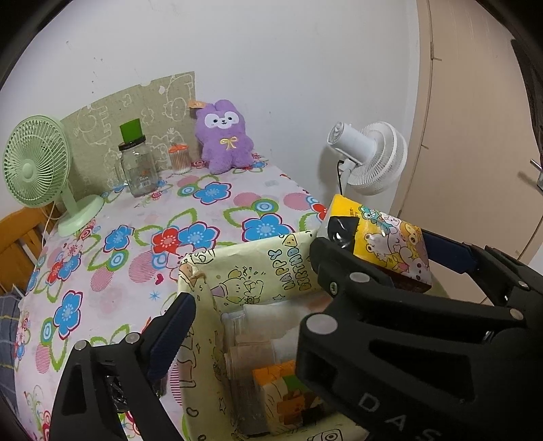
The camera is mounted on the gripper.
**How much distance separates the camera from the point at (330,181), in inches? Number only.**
34.7

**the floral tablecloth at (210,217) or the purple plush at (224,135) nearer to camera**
floral tablecloth

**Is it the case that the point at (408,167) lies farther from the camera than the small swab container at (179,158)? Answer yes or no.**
yes

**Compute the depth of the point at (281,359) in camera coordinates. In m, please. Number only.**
0.132

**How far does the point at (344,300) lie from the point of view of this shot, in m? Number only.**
0.063

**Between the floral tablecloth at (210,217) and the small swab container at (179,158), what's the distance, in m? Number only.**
0.251

